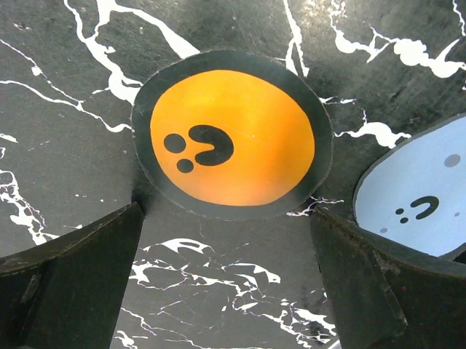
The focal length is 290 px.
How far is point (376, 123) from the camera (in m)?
0.12
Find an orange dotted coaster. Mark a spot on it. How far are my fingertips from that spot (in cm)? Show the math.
Where the fingertips would meet: pixel (224, 212), depth ~ 14.9 cm
Orange dotted coaster: pixel (231, 134), depth ~ 12.6 cm
Forward = object depth - fingertip depth = 12.6 - 14.9 = -2.3 cm
Right of the fingertips ~ 0.4 cm
Down from the fingertips ~ -3.7 cm
Total distance = sqrt(forward**2 + right**2 + down**2) = sqrt((-2.3)**2 + 0.4**2 + (-3.7)**2) = 4.4 cm
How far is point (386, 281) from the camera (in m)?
0.08
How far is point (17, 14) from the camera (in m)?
0.10
